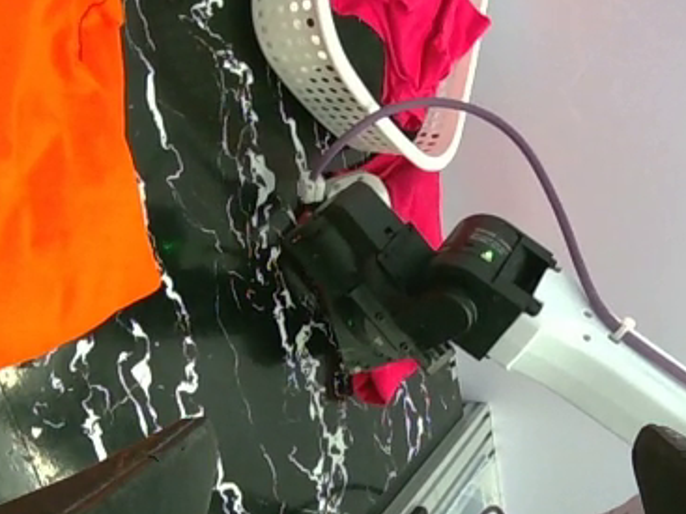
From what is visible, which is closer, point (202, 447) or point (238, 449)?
point (202, 447)

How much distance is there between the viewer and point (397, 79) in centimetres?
65.3

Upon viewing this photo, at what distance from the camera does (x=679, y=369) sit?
435 millimetres

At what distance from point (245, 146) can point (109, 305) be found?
19.2 cm

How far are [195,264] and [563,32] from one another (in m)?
0.478

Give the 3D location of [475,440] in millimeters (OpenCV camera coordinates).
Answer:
(174, 240, 929)

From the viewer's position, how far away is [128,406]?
482 millimetres

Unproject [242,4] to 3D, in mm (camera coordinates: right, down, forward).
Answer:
(-74, -188, 583)

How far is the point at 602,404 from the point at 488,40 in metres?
0.504

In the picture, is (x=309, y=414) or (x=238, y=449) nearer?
(x=238, y=449)

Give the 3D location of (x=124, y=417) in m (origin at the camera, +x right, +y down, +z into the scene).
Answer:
(-0.140, 0.104, 0.480)

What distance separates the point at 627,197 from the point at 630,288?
0.353 ft

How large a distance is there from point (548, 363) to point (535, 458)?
0.581 m

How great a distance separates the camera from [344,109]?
0.605 meters

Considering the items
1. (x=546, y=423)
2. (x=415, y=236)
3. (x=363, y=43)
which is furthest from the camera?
(x=546, y=423)

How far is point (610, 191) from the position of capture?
79.4 cm

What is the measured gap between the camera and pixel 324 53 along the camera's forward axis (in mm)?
553

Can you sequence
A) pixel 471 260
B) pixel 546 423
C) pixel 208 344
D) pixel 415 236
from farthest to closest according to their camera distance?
pixel 546 423
pixel 208 344
pixel 415 236
pixel 471 260

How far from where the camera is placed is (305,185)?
2.026 feet

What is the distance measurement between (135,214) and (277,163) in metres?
0.190

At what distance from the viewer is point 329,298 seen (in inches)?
20.42

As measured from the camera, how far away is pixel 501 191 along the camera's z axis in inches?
33.77

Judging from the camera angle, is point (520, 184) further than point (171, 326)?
Yes
